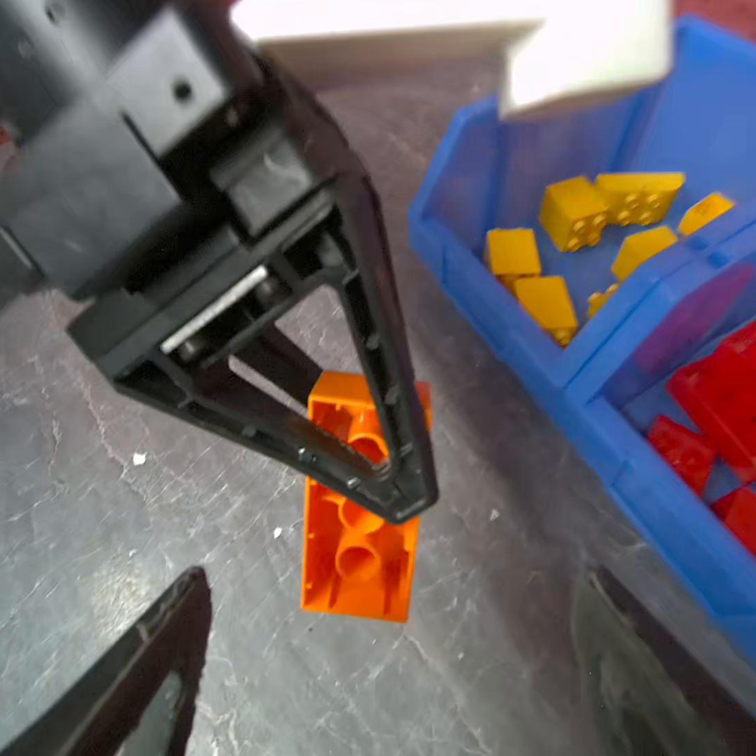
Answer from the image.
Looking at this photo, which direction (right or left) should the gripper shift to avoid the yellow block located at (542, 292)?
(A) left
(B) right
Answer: (A)
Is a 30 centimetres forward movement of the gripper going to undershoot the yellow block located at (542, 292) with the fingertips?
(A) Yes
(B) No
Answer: (B)
